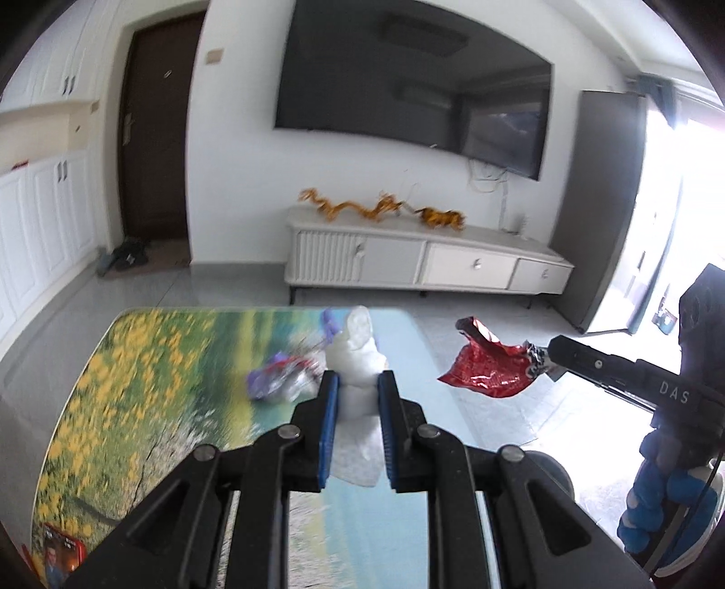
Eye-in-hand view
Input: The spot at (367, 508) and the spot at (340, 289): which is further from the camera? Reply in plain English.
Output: Between the spot at (367, 508) and the spot at (340, 289), the more distant from the lens is the spot at (340, 289).
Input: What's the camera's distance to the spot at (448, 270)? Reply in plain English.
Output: The spot at (448, 270) has a depth from the camera of 1.36 m.
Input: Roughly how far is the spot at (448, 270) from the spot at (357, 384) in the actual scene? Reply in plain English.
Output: In the real scene, the spot at (448, 270) and the spot at (357, 384) are separated by 1.34 m, point to point.
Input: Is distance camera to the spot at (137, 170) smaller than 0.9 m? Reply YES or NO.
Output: NO
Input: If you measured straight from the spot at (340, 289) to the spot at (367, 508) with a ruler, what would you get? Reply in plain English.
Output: Between the spot at (340, 289) and the spot at (367, 508), the distance is 1.32 m.
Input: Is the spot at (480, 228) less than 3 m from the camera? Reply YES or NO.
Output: YES
